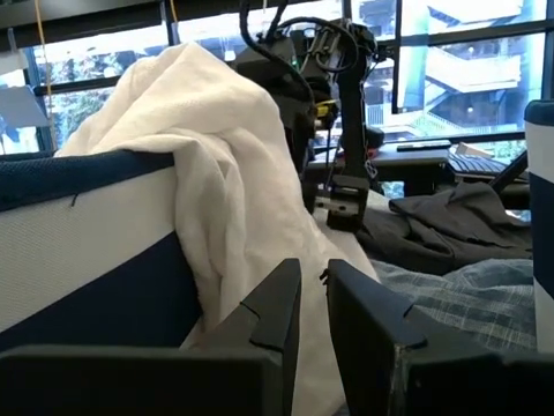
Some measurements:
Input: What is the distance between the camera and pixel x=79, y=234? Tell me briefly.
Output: Pixel x=79, y=234 appears at a camera distance of 9.7 centimetres.
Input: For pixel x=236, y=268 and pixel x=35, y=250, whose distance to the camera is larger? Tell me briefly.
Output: Of the two, pixel x=236, y=268 and pixel x=35, y=250, the farther is pixel x=236, y=268.
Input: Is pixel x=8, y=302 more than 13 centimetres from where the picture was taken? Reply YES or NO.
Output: NO.
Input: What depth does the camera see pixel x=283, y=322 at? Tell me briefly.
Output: The estimated depth of pixel x=283, y=322 from the camera is 6.9 centimetres.
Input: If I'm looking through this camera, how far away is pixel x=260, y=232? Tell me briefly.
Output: Measured from the camera, pixel x=260, y=232 is 15.7 centimetres away.
